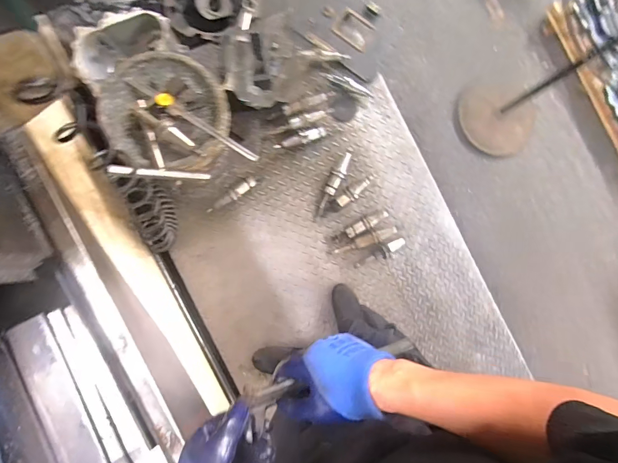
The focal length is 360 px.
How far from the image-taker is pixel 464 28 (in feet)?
5.447

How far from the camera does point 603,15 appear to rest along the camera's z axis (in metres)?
1.595

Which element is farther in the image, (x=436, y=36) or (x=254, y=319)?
(x=436, y=36)

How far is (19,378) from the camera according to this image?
35.54 inches

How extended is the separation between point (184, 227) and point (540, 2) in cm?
192.8

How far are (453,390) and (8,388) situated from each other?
1.080m

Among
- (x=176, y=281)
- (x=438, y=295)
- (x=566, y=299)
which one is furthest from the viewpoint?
(x=566, y=299)

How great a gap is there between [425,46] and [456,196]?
71.0 centimetres

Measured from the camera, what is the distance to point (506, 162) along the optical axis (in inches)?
66.24

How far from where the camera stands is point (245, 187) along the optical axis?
1.211 metres

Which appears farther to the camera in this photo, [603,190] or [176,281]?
[603,190]

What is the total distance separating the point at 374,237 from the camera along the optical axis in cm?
124.2

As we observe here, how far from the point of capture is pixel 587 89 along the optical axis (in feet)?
5.447

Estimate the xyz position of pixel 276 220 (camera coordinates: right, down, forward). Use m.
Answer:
(-0.113, -0.039, 1.255)

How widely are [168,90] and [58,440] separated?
0.930 m

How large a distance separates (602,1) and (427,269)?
4.919ft

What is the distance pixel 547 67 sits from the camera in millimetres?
1701

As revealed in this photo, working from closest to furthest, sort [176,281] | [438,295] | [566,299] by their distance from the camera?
[176,281] < [438,295] < [566,299]

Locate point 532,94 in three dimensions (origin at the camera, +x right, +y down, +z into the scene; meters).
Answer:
(0.918, -0.564, 1.471)

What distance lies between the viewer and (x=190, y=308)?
1.186 m

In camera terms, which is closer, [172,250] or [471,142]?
[172,250]

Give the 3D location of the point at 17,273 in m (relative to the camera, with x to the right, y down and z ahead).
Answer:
(-0.541, 0.077, 0.664)

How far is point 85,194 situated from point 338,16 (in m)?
1.035
